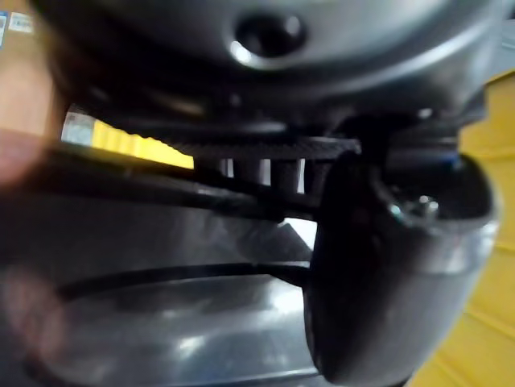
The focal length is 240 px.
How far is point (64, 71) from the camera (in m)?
0.048
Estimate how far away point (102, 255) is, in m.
0.101
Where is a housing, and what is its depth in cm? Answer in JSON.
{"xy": [241, 32], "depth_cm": 4.0}
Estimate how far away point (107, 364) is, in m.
0.121
